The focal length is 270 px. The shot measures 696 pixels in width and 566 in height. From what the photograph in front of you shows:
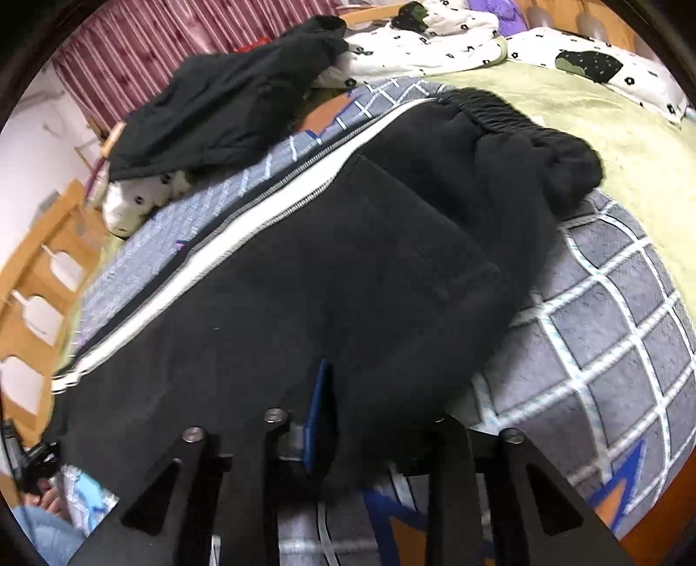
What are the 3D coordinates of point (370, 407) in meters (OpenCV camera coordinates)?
(0.006, 0.041, 0.093)

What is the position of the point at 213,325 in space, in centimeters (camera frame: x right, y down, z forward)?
(-9.6, 2.0, 16.6)

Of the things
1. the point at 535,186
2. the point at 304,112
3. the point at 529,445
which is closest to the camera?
the point at 529,445

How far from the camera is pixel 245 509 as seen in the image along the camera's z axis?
41mm

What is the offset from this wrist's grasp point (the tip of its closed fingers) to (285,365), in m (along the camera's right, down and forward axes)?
(-0.036, -0.001, 0.003)

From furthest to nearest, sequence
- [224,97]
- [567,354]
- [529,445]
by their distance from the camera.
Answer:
1. [224,97]
2. [567,354]
3. [529,445]

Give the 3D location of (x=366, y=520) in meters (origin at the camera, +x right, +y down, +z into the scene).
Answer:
(0.006, 0.093, 0.083)

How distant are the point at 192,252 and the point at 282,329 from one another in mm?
168

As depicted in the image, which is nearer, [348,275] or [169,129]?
[348,275]

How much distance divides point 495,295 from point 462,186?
0.07 meters

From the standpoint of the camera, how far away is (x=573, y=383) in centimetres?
7.9

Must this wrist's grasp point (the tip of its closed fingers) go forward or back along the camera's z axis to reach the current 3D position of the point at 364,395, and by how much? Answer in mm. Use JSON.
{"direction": "back", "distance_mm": 32}

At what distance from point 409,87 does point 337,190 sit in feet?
0.96

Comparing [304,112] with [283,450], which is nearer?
[283,450]

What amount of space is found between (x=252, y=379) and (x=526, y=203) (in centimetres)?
17.2

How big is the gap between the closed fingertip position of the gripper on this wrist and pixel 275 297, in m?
0.07

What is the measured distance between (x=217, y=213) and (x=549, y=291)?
0.37 meters

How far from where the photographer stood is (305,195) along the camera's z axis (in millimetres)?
194

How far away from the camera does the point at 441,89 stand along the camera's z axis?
0.831ft

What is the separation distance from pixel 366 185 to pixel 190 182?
0.53m

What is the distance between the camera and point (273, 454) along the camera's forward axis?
0.06 m

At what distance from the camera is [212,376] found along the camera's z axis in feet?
0.47

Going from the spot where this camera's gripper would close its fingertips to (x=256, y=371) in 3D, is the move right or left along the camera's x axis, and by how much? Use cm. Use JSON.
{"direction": "left", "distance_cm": 5.4}

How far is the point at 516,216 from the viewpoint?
110mm

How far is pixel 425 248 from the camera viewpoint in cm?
12.7

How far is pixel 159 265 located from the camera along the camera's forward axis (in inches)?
12.70

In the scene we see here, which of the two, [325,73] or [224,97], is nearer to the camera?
[224,97]
